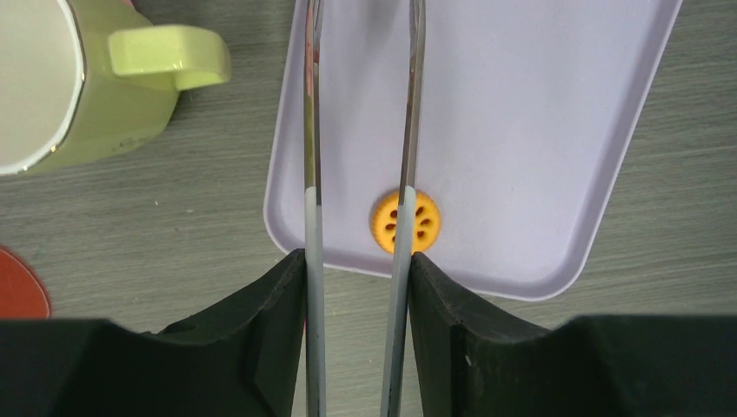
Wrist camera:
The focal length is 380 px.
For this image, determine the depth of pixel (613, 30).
roughly 9.2in
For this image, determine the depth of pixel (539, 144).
roughly 9.8in
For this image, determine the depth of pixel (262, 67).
roughly 8.9in
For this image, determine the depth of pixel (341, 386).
roughly 11.2in
